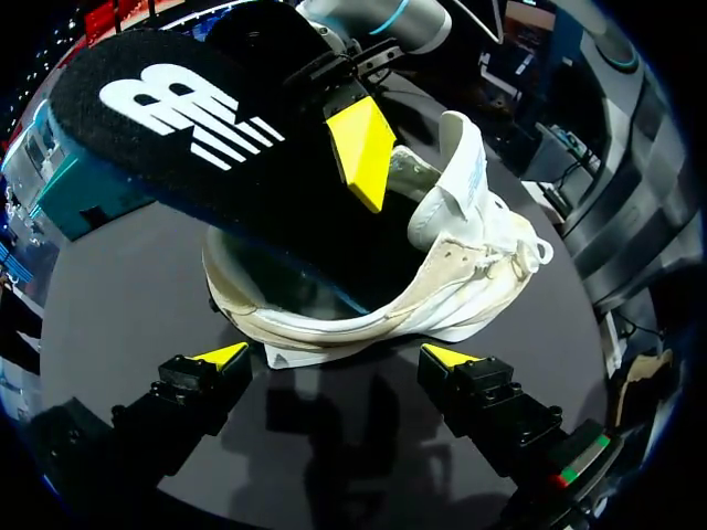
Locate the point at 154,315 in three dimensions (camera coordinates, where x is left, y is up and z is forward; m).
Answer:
(0.203, -0.054, 0.181)

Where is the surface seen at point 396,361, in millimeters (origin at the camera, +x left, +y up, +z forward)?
(-41, -80, 177)

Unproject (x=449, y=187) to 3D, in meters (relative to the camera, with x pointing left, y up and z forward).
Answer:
(-0.039, 0.029, 0.080)

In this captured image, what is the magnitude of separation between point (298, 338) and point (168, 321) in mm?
170

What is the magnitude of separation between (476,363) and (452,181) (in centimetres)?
7.2

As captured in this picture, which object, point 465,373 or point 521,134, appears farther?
point 521,134

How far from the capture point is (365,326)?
0.360 feet

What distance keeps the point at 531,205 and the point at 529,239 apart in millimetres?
211

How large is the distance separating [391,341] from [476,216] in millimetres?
125

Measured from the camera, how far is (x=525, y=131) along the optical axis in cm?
151.0

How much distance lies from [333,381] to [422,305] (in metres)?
0.103

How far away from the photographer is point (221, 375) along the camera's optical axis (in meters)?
0.079

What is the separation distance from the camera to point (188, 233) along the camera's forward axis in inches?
9.20

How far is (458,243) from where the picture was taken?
0.097 metres

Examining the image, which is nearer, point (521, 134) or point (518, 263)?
point (518, 263)

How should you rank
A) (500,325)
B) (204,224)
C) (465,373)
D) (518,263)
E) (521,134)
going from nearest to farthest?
(465,373) < (518,263) < (500,325) < (204,224) < (521,134)

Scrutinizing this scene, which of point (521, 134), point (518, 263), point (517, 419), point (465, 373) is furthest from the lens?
point (521, 134)

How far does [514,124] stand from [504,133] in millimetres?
341

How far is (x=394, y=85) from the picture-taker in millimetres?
522

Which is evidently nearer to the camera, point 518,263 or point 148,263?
point 518,263

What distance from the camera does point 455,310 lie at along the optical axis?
139 millimetres

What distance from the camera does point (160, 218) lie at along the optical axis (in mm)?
246

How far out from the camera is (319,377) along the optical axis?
0.169 metres
